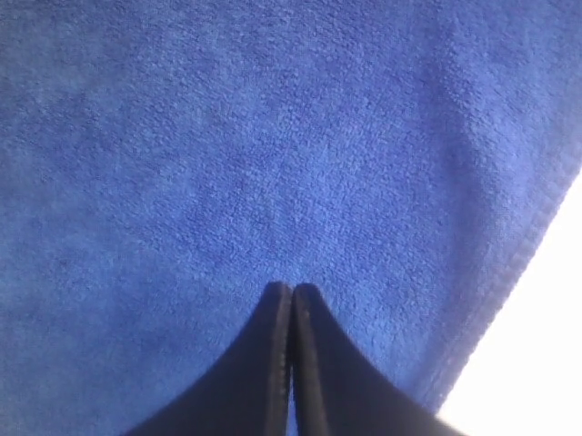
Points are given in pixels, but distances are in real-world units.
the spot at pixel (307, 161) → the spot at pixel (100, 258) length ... 3.2 inches
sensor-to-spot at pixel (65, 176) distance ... 6.2 inches
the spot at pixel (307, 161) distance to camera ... 5.8 inches
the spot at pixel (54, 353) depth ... 6.5 inches
